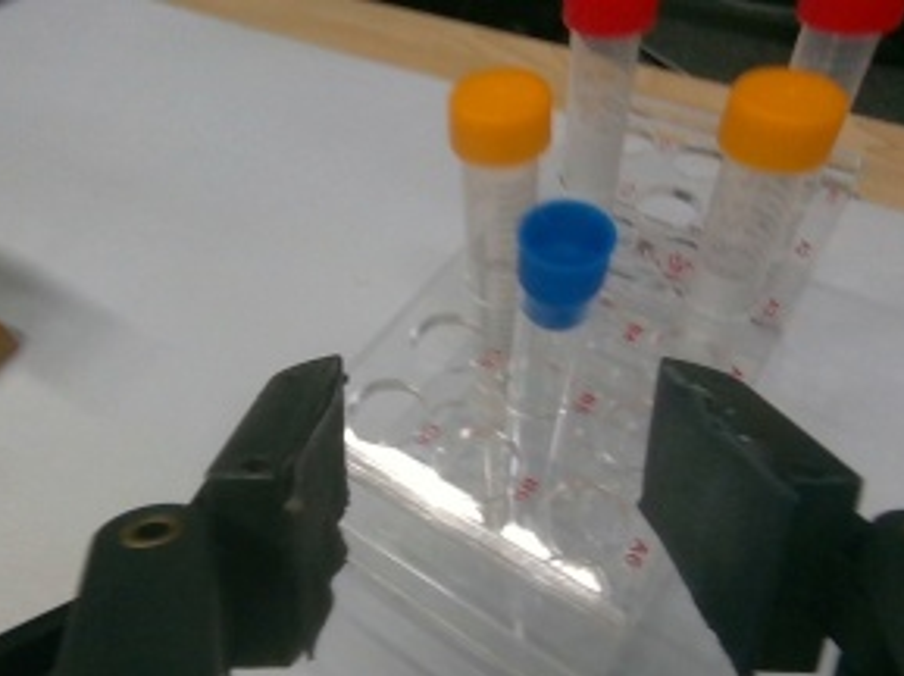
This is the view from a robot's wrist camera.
- object width the blue cap at (567, 226): 0.6 in
- the blue cap at (567, 226) span: 0.9 in
